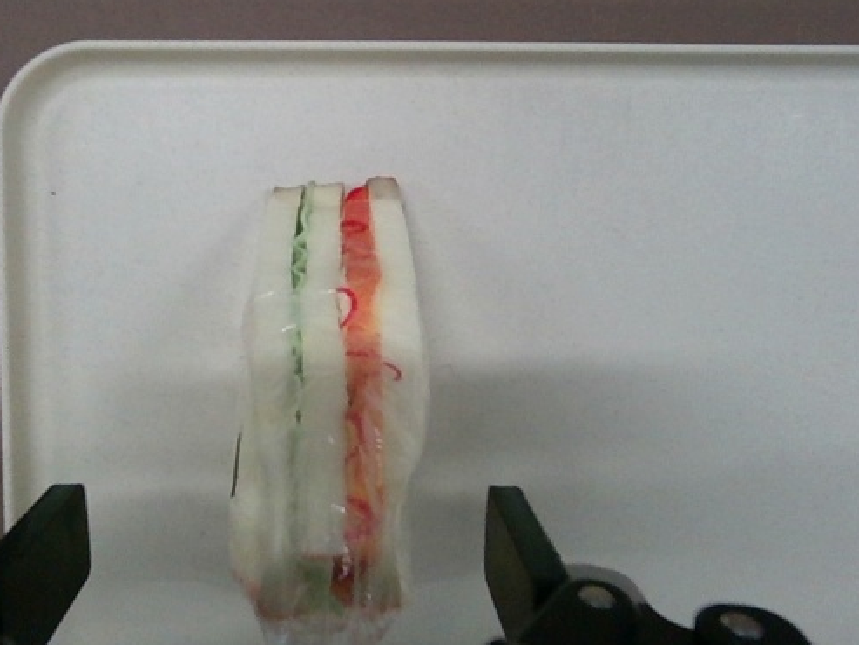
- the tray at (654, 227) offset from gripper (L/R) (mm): right: 132
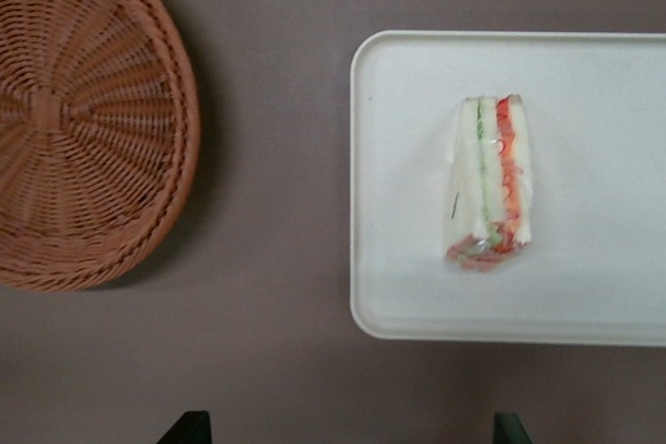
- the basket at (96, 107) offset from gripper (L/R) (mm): left: 238
